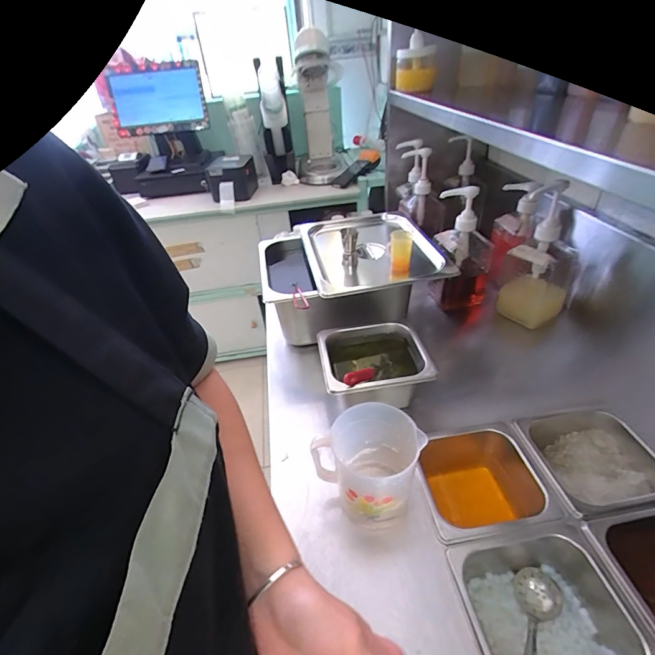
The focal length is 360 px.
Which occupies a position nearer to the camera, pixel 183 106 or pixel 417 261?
pixel 417 261

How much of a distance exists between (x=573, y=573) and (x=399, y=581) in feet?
0.77

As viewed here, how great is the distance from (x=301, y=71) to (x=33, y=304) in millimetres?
1451

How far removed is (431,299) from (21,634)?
2.822 feet

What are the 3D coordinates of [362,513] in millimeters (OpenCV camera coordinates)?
(44, 235, 459)

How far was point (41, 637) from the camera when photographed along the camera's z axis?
0.381 ft

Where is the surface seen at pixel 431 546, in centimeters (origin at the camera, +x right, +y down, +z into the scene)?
(13.2, 27.8, 46.3)

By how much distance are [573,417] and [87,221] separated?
70.4cm

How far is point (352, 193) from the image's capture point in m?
1.32

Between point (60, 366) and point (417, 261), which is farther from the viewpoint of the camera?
point (417, 261)

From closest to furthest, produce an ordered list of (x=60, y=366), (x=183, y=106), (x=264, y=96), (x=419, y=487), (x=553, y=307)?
(x=60, y=366) → (x=419, y=487) → (x=553, y=307) → (x=264, y=96) → (x=183, y=106)

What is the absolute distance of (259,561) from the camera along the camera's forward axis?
10.60 inches

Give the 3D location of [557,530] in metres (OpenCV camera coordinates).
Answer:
(0.292, 0.258, 0.462)

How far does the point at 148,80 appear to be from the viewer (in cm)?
134.1

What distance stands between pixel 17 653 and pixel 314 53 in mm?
1598

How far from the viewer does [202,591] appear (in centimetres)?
16.5

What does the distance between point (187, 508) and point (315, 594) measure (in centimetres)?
14.1

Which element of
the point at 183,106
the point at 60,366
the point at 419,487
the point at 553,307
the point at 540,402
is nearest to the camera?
the point at 60,366

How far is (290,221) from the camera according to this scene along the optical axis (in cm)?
139.8

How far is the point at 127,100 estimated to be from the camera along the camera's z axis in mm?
1341

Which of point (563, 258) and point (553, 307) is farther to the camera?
point (553, 307)

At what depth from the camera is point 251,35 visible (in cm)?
137.6

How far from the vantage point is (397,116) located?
90.2cm
